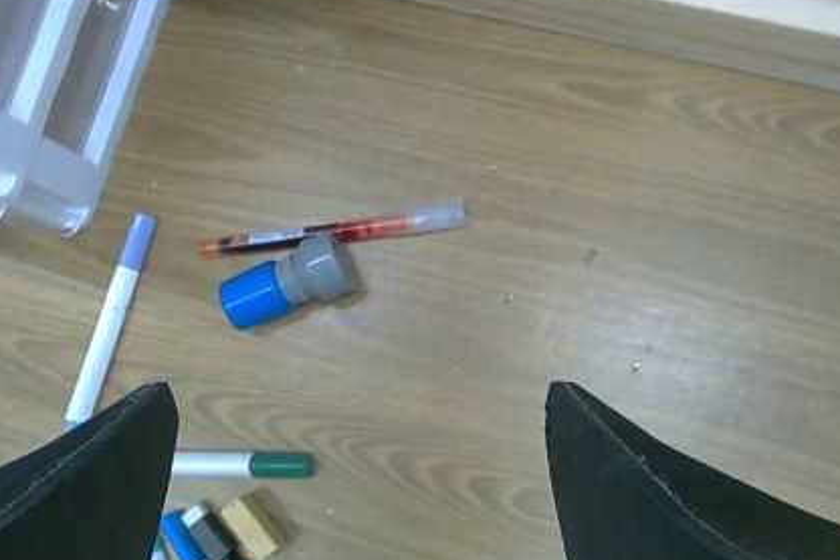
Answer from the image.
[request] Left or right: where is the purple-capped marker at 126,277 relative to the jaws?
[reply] left
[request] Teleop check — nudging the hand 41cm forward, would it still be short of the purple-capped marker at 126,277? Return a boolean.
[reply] false
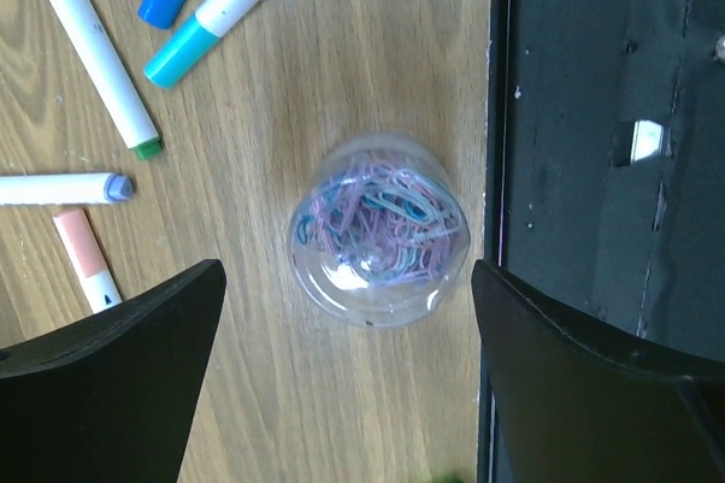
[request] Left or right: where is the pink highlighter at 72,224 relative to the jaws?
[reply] left
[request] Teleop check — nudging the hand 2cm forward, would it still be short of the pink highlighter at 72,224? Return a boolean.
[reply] true
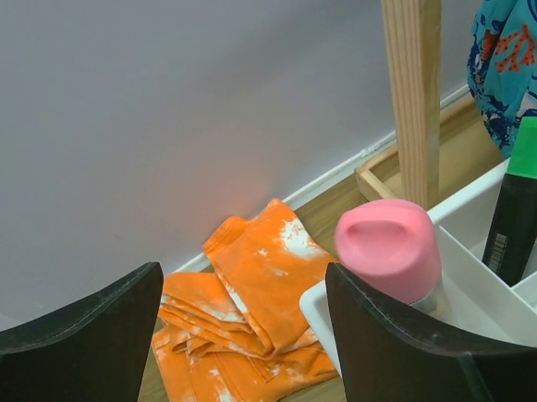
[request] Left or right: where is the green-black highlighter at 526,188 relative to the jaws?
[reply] right
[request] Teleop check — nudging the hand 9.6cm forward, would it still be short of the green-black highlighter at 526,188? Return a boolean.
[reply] false
